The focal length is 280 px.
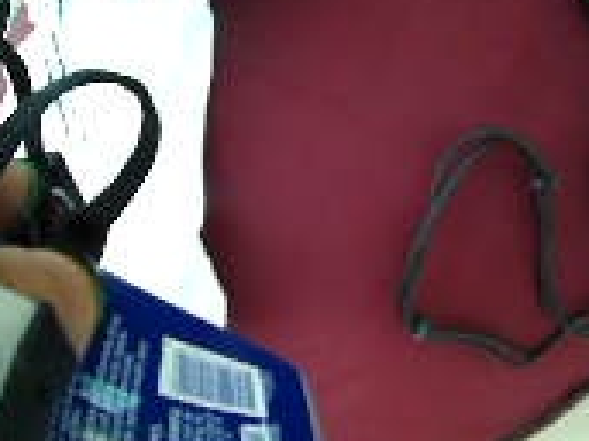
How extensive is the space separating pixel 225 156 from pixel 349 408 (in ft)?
0.625

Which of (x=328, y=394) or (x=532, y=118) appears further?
(x=328, y=394)

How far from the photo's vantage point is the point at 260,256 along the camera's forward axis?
16.0cm

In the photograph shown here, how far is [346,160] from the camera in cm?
13.6

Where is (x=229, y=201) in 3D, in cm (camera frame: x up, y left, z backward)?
(1.1, 3.7, -15.7)

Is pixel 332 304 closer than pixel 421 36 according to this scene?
No

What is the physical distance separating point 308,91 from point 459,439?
290 millimetres

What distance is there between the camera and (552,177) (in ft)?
0.336

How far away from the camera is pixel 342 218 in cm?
14.3

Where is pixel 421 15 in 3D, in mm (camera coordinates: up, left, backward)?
(105, -60, -107)

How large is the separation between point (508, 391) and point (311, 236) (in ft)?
0.635

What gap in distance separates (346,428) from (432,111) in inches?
9.07

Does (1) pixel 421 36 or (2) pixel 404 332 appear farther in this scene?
(2) pixel 404 332

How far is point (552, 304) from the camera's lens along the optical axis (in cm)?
12.2

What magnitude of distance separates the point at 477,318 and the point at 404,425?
0.360 ft

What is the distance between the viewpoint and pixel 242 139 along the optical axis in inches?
5.75

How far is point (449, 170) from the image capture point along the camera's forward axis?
0.396 feet

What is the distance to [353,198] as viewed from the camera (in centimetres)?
13.9

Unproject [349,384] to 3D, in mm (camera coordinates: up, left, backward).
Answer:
(-112, -35, -169)

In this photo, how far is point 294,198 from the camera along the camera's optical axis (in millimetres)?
147

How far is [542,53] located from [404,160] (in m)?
0.107
